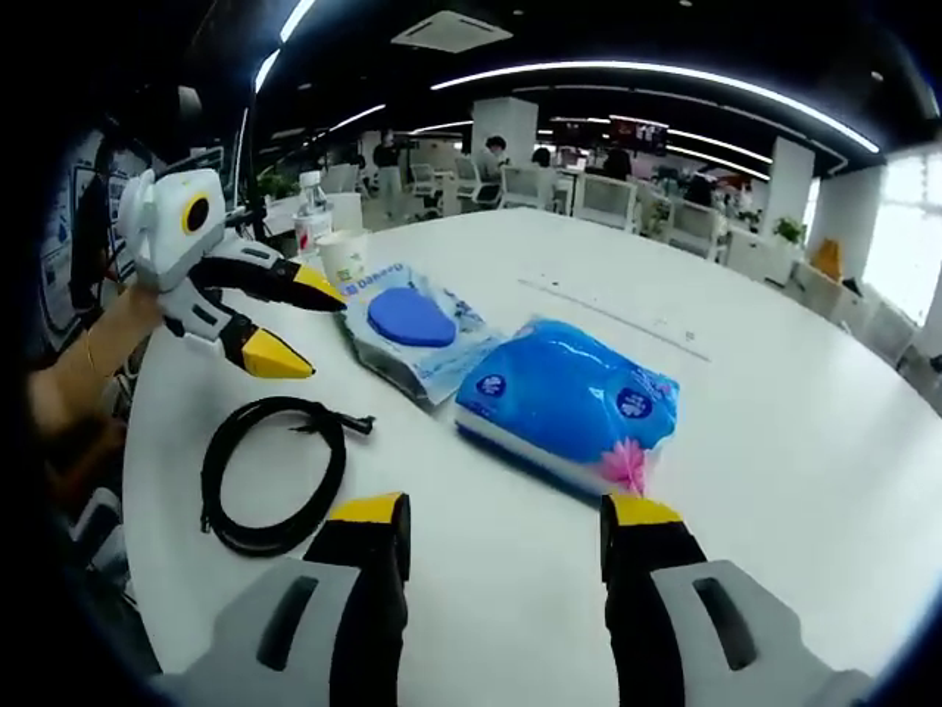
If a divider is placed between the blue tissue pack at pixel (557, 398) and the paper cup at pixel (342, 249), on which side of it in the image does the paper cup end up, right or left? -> left
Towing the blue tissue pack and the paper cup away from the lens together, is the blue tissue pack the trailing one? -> yes
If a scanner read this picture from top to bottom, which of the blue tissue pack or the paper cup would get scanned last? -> the blue tissue pack
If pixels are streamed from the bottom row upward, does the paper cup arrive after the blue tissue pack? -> yes
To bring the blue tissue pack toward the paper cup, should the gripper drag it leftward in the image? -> yes
